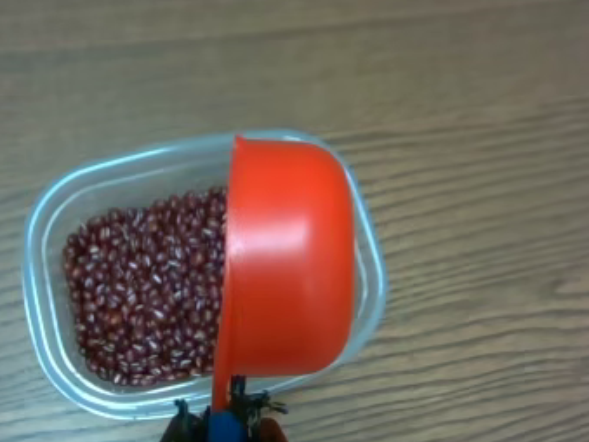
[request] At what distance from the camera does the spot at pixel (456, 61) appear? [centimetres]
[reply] 40.2cm
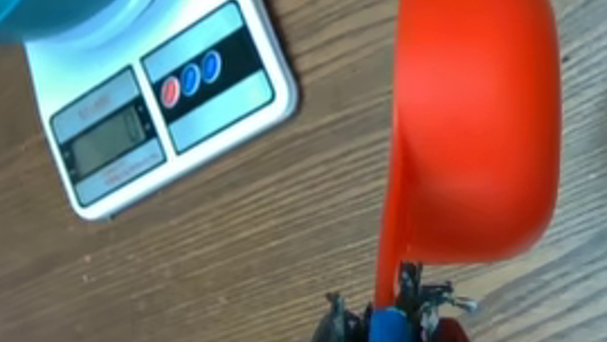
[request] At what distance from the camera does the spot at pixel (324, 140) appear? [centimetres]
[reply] 35.3cm
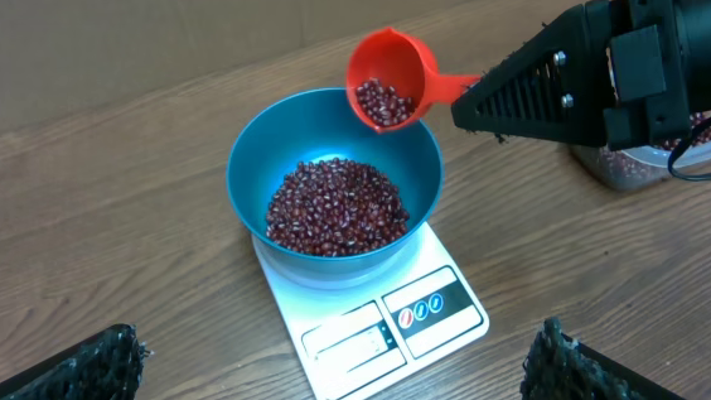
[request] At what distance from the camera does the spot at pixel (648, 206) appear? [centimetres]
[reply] 42.0cm
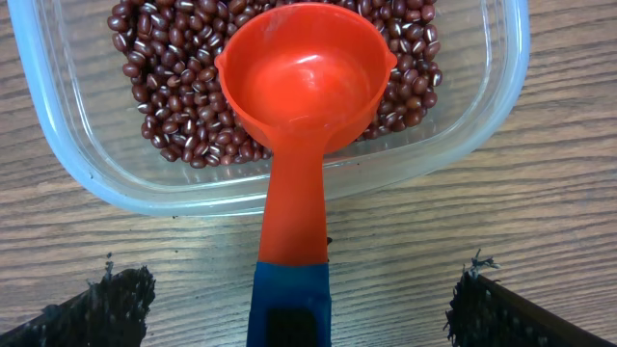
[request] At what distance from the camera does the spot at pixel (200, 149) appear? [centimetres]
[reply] 14.2cm
